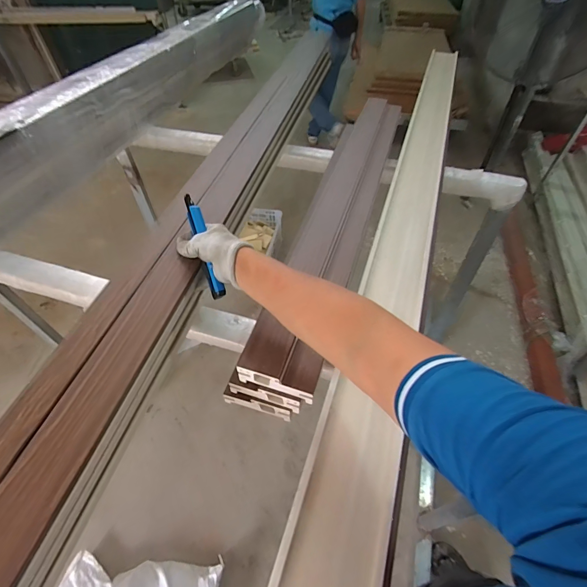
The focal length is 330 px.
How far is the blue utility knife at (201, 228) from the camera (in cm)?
48.7
